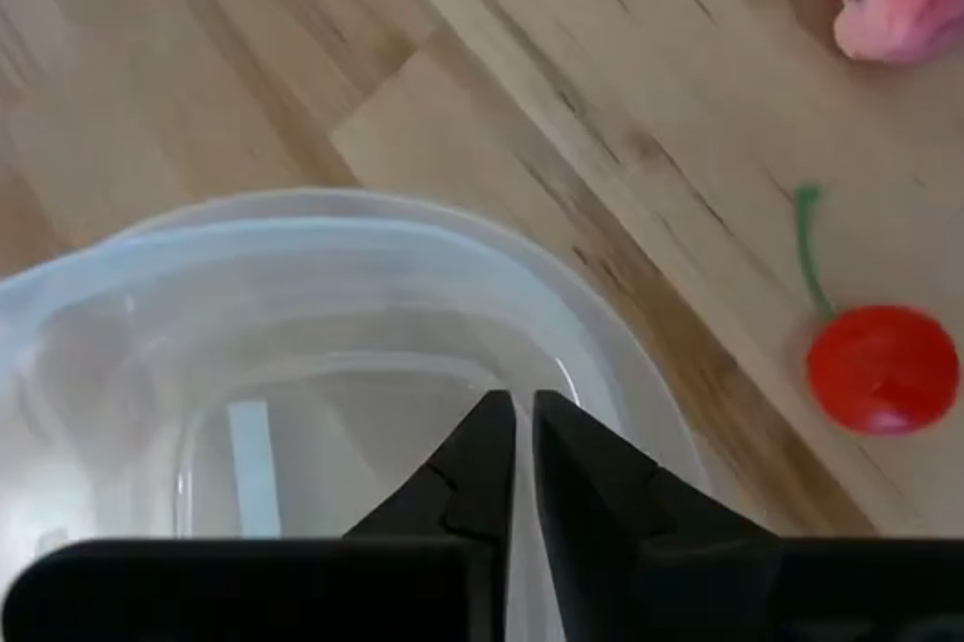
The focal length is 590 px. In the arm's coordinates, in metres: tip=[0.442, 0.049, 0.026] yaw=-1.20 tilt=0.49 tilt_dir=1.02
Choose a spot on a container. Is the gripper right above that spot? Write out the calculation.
Container: pixel (203, 385)
Where the gripper would land: (560, 406)
Error right in the picture ~ -0.095 m
Error up in the picture ~ 0.004 m
Picture right, in the arm's axes = (cos(yaw), sin(yaw)) = (cos(-1.20), sin(-1.20)) = (0.362, -0.932)
Picture up, in the arm's axes = (-sin(yaw), cos(yaw)) = (0.932, 0.362)
Move = error right * picture right + error up * picture up = -0.095 * (0.362, -0.932) + 0.004 * (0.932, 0.362) = (-0.031, 0.090) m
New position = tip + move = (0.442, 0.049) + (-0.031, 0.090) = (0.411, 0.139) m
Length of the move = sqrt((-0.031)**2 + 0.090**2) = 0.095 m
Lined up (within 0.02 m)? 0.095 >= 0.02, so no
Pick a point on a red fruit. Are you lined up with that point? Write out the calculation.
Red fruit: pixel (882, 357)
Where the gripper would land: (560, 406)
Error right in the picture ~ 0.062 m
Error up in the picture ~ 0.011 m
Picture right, in the arm's axes = (cos(yaw), sin(yaw)) = (cos(-1.20), sin(-1.20)) = (0.362, -0.932)
Picture up, in the arm's axes = (-sin(yaw), cos(yaw)) = (0.932, 0.362)
Move = error right * picture right + error up * picture up = 0.062 * (0.362, -0.932) + 0.011 * (0.932, 0.362) = (0.033, -0.054) m
New position = tip + move = (0.442, 0.049) + (0.033, -0.054) = (0.475, -0.005) m
Length of the move = sqrt(0.033**2 + (-0.054)**2) = 0.063 m
Lined up (within 0.02 m)? 0.063 >= 0.02, so no
